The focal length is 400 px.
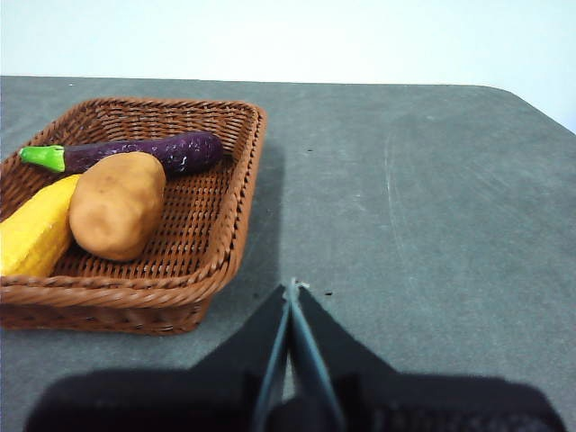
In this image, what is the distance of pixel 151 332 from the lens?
0.832 feet

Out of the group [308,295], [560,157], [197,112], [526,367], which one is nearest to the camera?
[308,295]

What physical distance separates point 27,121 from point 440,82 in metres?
0.652

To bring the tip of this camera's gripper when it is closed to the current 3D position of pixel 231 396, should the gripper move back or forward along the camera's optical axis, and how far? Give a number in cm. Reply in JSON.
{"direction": "back", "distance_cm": 7.0}

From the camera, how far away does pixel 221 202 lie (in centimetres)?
37.1

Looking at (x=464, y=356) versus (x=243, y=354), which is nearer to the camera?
(x=243, y=354)

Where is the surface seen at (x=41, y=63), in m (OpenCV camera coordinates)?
(-0.426, -0.255, 0.684)

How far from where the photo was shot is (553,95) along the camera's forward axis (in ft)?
2.473

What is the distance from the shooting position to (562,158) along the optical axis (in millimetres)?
499

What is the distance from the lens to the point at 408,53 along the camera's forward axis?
0.700 meters

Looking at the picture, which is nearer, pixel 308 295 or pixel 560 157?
pixel 308 295

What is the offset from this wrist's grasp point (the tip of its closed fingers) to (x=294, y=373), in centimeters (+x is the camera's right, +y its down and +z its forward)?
(-0.1, 1.6, -0.7)

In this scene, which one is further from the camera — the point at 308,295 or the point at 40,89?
the point at 40,89

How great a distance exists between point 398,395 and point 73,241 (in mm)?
290

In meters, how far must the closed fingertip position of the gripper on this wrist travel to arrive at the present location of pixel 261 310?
0.021

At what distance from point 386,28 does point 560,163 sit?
0.352 meters

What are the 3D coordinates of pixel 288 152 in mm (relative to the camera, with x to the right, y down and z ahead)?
(-8, -75, 488)

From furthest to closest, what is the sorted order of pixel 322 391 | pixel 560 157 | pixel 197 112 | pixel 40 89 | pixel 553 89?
pixel 553 89 → pixel 40 89 → pixel 560 157 → pixel 197 112 → pixel 322 391

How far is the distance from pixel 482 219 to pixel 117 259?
31.7 centimetres

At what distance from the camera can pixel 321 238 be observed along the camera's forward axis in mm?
350

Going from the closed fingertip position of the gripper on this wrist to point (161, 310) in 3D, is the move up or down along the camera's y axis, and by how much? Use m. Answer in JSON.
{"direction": "down", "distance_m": 0.025}

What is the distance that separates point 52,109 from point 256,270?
17.48 inches

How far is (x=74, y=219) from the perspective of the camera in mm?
268

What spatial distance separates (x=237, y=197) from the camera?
289 millimetres

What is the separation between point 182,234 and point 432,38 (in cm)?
57.5

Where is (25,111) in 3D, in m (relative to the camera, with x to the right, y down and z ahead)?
(-0.369, -0.142, 0.558)

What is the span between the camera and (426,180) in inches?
17.40
